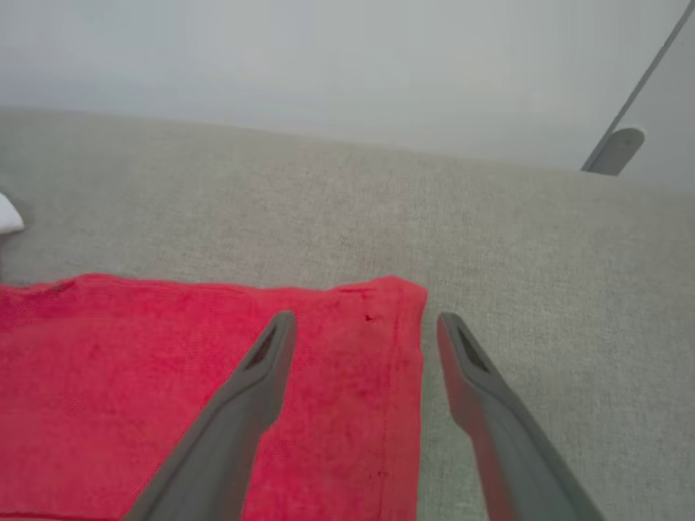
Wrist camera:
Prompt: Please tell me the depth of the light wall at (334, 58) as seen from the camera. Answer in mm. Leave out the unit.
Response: 383

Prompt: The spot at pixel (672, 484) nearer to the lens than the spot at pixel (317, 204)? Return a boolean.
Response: True

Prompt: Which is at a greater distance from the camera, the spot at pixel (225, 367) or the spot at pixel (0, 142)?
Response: spot at pixel (0, 142)

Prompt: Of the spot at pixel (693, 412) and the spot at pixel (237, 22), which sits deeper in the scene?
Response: spot at pixel (237, 22)

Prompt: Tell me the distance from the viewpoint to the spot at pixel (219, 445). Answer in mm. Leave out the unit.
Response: 66

